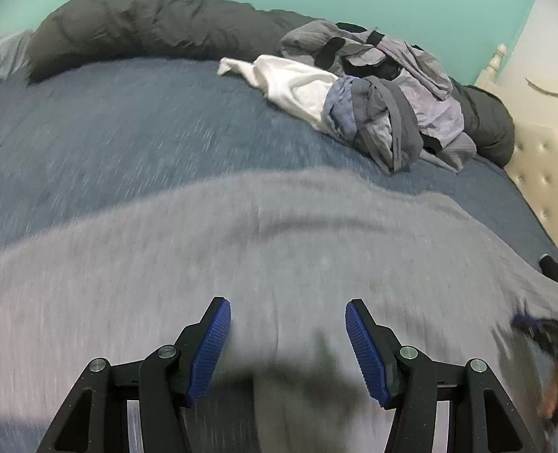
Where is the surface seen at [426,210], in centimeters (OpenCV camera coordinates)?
(23.2, -2.6, 34.7)

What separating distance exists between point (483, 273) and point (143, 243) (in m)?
0.464

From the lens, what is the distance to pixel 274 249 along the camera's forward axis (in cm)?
21.3

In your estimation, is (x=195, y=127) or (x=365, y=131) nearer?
(x=195, y=127)

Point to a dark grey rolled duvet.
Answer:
(123, 26)

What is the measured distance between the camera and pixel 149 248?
0.182m

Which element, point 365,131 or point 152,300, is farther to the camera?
point 365,131

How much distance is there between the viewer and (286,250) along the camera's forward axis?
215 mm

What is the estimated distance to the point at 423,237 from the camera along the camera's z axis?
30.4 cm

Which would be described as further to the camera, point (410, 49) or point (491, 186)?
point (491, 186)

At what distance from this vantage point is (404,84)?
52.5 centimetres

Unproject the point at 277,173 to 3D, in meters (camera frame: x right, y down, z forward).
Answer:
(-0.002, -0.057, 0.265)

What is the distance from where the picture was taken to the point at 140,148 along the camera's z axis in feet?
0.878

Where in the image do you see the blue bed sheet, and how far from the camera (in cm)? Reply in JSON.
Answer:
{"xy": [123, 128], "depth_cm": 28.5}

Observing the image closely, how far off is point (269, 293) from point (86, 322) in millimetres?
141

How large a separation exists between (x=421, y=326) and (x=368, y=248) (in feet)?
0.332

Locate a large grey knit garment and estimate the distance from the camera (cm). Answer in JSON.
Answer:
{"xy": [245, 243], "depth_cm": 20.8}

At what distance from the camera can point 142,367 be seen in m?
0.064

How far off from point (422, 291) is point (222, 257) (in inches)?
8.50

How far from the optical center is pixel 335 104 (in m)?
0.390
